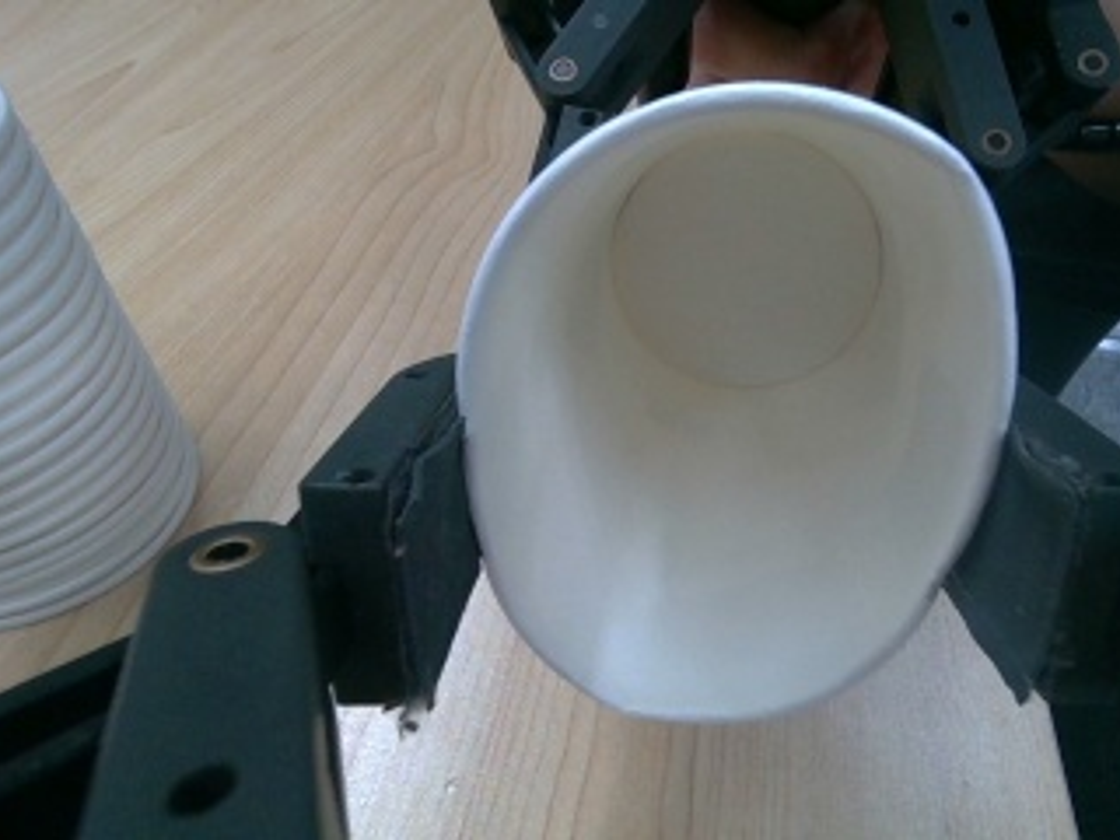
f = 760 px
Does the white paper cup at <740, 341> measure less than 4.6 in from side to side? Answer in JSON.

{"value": true}

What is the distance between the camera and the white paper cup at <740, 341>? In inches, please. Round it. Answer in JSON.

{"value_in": 5}

